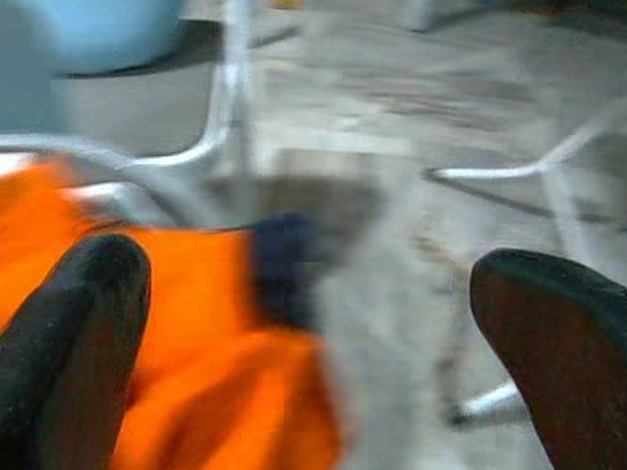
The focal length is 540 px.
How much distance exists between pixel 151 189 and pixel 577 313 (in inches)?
11.04

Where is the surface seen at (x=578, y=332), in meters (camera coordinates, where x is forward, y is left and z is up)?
(0.075, -0.036, -0.013)

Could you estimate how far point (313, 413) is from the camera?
185mm

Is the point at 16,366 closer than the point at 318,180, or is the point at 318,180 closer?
the point at 16,366

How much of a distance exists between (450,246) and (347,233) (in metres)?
0.200

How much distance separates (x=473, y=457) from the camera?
0.813 metres

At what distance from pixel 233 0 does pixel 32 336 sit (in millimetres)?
747

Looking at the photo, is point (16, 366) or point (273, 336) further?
point (273, 336)

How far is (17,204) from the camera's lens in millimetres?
159

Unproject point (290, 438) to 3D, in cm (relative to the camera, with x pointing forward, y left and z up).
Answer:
(17.8, 0.7, -6.7)

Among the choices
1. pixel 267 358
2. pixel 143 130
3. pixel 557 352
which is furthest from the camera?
pixel 143 130

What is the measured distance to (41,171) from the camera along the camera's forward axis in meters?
0.174

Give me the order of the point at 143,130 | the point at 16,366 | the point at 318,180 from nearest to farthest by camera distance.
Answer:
the point at 16,366 → the point at 143,130 → the point at 318,180

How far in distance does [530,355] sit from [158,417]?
0.108m

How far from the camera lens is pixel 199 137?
608mm

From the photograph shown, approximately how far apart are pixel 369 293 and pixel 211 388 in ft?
2.729

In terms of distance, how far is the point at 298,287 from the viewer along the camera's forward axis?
0.753 feet

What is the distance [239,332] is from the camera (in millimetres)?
174

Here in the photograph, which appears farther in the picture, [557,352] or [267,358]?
[267,358]

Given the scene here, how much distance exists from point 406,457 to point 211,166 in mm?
516

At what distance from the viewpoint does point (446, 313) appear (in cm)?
96.8

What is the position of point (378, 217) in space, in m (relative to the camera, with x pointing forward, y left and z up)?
(1.107, -0.131, 0.034)

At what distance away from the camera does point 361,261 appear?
1025 millimetres
